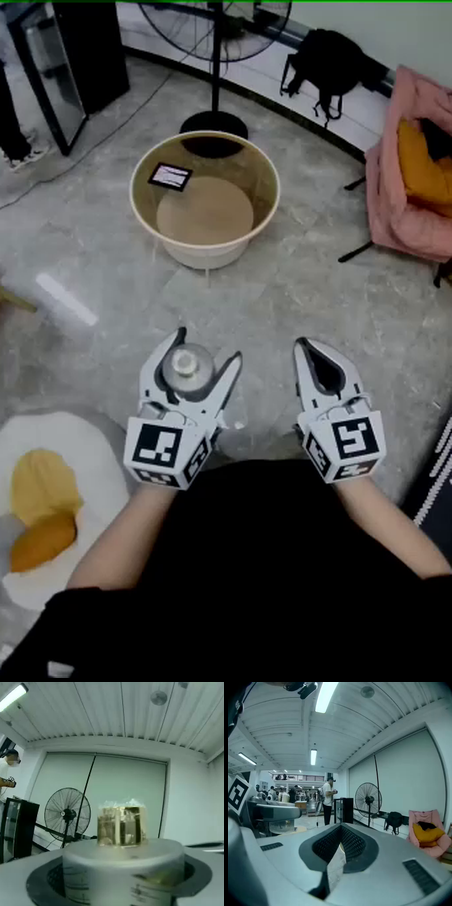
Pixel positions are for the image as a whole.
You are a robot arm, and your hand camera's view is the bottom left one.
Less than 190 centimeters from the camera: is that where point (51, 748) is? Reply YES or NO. NO
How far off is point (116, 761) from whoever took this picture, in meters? 2.311 meters
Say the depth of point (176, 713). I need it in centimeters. 115.6 centimeters
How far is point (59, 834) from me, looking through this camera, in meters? 1.310 meters
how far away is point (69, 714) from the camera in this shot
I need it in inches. 67.9 inches
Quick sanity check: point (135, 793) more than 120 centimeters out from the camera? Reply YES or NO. YES
